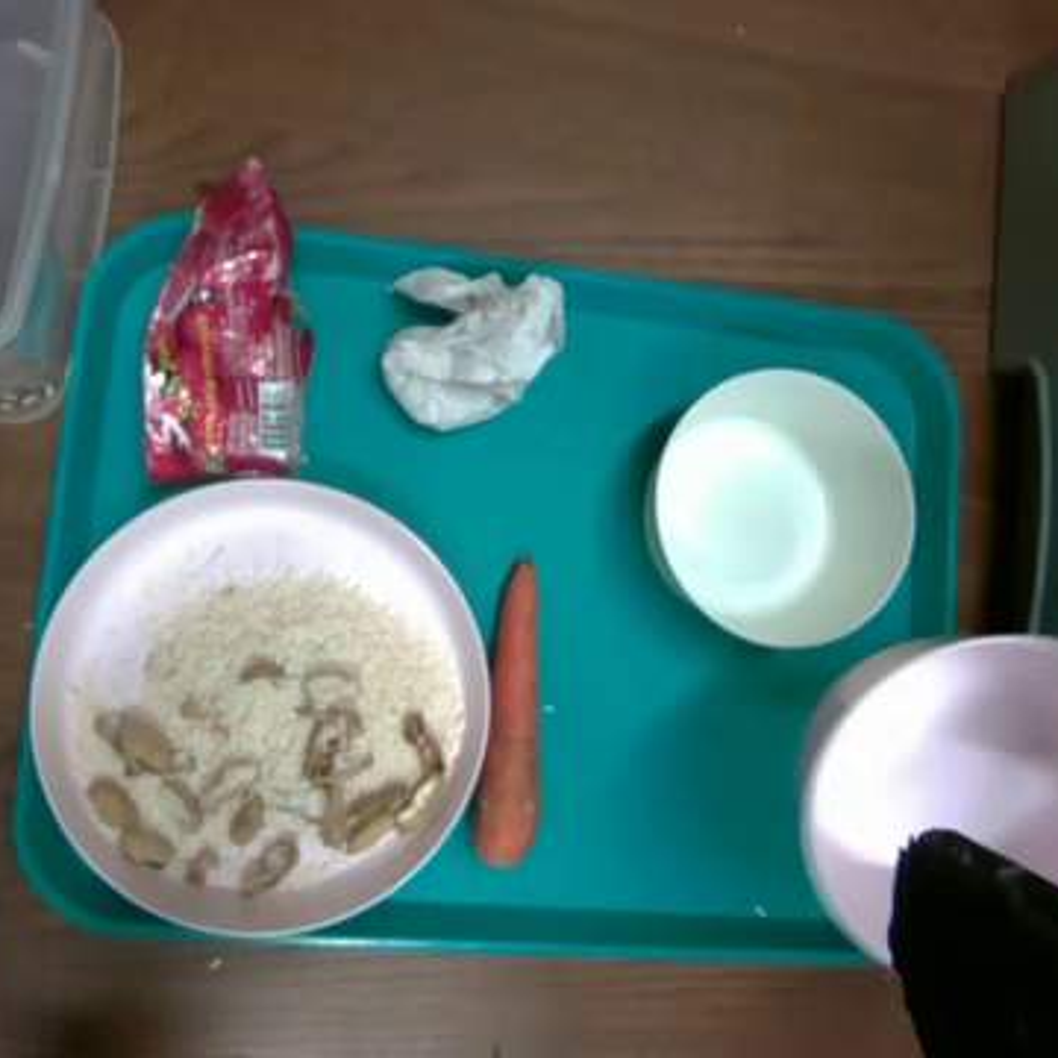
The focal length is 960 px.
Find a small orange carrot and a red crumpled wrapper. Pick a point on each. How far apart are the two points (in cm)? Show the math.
Small orange carrot: pixel (509, 756), depth ≈ 40.0 cm
Red crumpled wrapper: pixel (227, 324), depth ≈ 39.8 cm
Offset in the image plane ≈ 21.5 cm
Depth offset = 40.0 − 39.8 = 0.2 cm
Distance = √(offset in the image plane² + depth offset²) = √(21.5² + 0.2²) = 21.5 cm
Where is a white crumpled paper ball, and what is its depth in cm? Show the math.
Pixel: (471, 345)
Opposite edges: (390, 346), (554, 356)
Apparent size = √((554 − 390)² + (356 − 346)²) = 164 px
True size ≈ 6.9 cm
Distance = focal length × true size ÷ apparent size = 960 × 6.9 ÷ 164 = 40.4 cm
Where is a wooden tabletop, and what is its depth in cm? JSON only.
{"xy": [677, 119], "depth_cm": 46.9}
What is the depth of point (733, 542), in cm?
43.5
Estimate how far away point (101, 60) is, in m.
0.41
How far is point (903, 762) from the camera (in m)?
0.35
